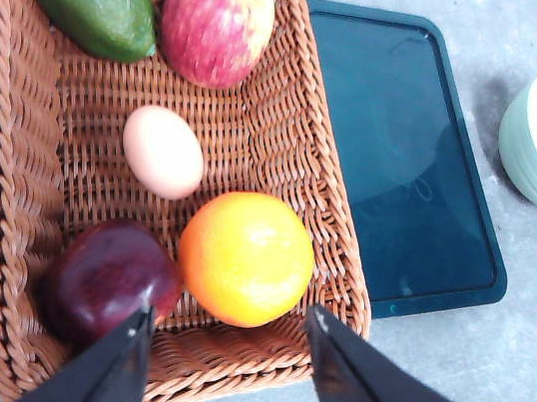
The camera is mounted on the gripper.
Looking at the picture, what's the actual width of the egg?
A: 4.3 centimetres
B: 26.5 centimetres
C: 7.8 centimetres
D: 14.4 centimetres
A: 4.3 centimetres

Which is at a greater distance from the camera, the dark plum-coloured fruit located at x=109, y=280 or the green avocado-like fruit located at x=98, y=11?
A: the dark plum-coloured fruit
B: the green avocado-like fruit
B: the green avocado-like fruit

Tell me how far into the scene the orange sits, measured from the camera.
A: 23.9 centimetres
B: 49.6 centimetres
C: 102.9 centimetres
A: 23.9 centimetres

